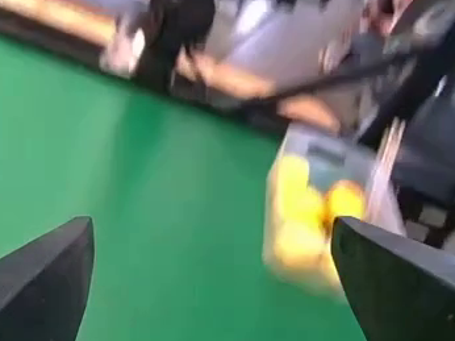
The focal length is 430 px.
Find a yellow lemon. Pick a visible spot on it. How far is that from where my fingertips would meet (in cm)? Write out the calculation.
Where the fingertips would meet: at (214, 243), depth ≈ 11.0 cm
Yellow lemon: at (300, 238), depth ≈ 45.7 cm
Ahead = object depth - fingertip depth = 45.7 - 11.0 = 34.7 cm
Right of the fingertips ≈ 12.5 cm
Down from the fingertips ≈ 5.6 cm
Straight-line distance = sqrt(ahead^2 + right^2 + down^2) = sqrt(34.7^2 + 12.5^2 + 5.6^2) = 37.3 cm
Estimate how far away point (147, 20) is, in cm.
58.1
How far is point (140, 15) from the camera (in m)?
0.59
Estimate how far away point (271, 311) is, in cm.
44.5
